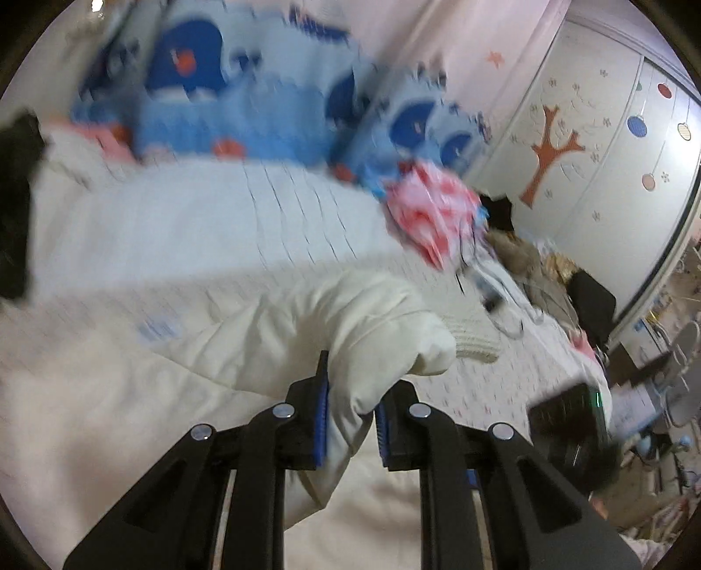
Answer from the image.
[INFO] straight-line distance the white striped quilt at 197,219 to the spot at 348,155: 56.1 cm
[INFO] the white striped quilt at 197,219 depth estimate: 44.0 cm
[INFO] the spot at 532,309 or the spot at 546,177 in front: The spot at 532,309
